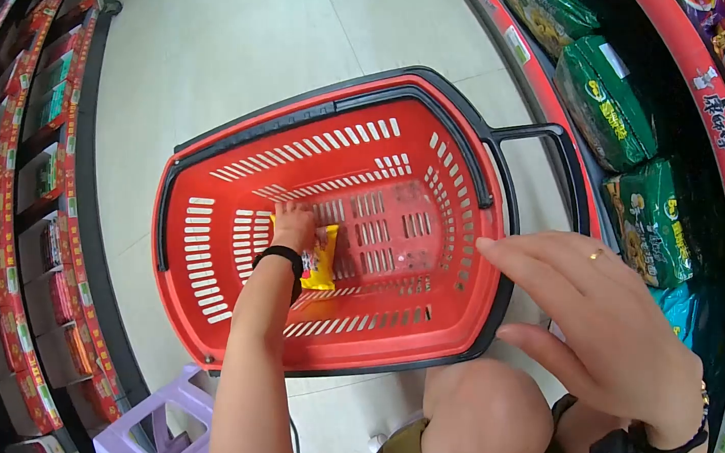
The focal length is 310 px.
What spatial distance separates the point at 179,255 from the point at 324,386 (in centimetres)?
46.9

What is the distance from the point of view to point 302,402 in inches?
27.33

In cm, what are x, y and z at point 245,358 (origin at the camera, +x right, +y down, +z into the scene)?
(-11.4, 12.4, 26.7)

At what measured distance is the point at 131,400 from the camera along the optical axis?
0.693 metres

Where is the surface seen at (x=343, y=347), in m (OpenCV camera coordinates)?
(-0.024, 0.144, 0.356)

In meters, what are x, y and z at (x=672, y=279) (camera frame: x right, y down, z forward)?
(0.454, 0.067, 0.286)

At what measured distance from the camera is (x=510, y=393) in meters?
0.215

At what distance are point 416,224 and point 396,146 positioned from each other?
20.5 cm

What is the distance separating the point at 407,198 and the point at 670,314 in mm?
540

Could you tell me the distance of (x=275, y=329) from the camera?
326 millimetres

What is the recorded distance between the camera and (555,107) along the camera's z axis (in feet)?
1.478

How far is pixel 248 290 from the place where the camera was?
341 mm

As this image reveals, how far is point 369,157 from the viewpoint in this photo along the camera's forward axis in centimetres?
50.1

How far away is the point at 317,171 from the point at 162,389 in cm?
69.5

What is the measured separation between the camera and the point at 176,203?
0.425 meters

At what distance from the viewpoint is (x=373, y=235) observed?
0.652 meters
